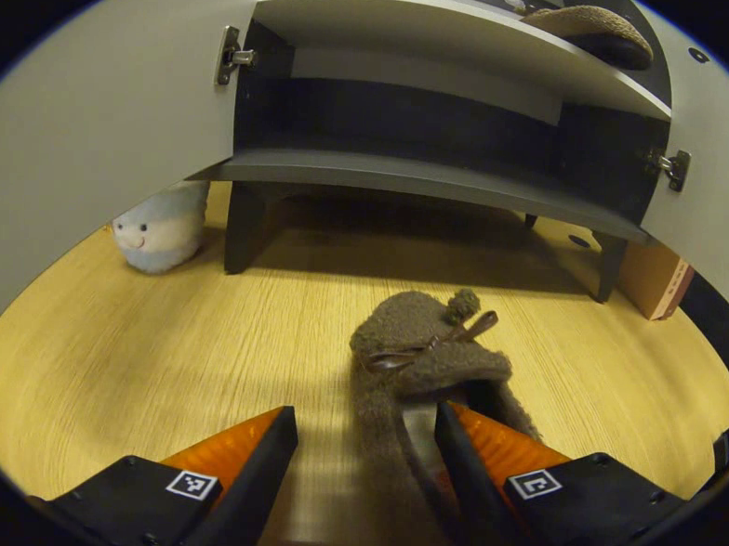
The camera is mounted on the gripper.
[request] What is the depth value of the wooden floor seen at (143, 360)? Report lengths in cm. Reply in plain English.
[reply] The wooden floor seen at (143, 360) has a depth from the camera of 18.9cm.
[request] What is the depth value of pixel (165, 358)? Report lengths in cm. Reply in plain English.
[reply] Pixel (165, 358) has a depth from the camera of 19.6cm.
[request] What is the depth value of pixel (550, 344)? Report lengths in cm. Reply in plain English.
[reply] Pixel (550, 344) has a depth from the camera of 26.0cm.
[request] What is the depth value of pixel (429, 82)? Report lengths in cm. Reply in plain English.
[reply] Pixel (429, 82) has a depth from the camera of 41.1cm.
[request] What is the depth value of pixel (149, 317)? Report lengths in cm. Reply in plain English.
[reply] Pixel (149, 317) has a depth from the camera of 23.0cm.
